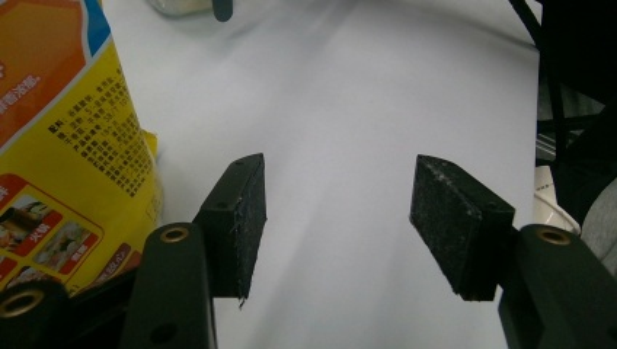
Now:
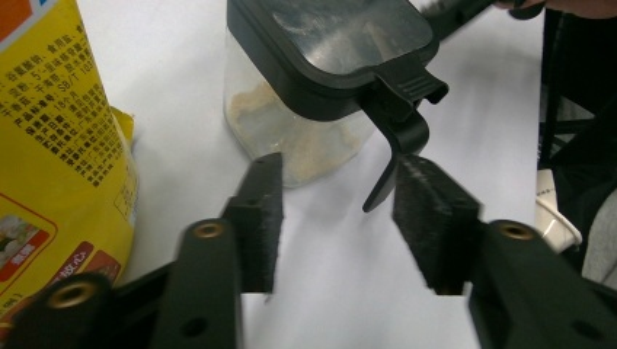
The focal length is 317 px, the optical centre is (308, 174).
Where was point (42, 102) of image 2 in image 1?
[93, 131]
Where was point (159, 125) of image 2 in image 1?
[178, 141]
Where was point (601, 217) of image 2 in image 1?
[596, 209]
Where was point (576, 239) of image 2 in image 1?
[575, 230]
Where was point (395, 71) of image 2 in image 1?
moved
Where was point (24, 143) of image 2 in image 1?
[79, 163]
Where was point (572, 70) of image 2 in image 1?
[584, 63]
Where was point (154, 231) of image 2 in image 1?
hidden
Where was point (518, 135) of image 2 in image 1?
[515, 134]
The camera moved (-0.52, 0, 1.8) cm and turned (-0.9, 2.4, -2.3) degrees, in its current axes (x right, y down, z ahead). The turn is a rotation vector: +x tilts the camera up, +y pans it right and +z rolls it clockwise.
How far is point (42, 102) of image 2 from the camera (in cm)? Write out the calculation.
Same point in image 1: (93, 131)
Lens distortion: small
Without the rotation = (93, 131) rotated by (0.9, -2.4, 2.3) degrees = (75, 115)
Parallax in x = 75 - 42 = 33 px
Pixels from centre = 75 - 308 = -233 px
Depth = (focal length · move right - pixels from centre · move ahead) / parallax = (317 · (-0.52) - (-233) · 1.8) / 33 = (-164.84 - (-419.4)) / 33 = 254.56 / 33 = 7.7 cm
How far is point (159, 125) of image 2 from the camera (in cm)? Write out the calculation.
Same point in image 1: (178, 141)
Lens distortion: small
Without the rotation = (178, 141) rotated by (0.9, -2.4, 2.3) degrees = (164, 130)
Parallax in x = 164 - 159 = 5 px, too small to triangulate
Estimated depth ≈ 18.0 cm
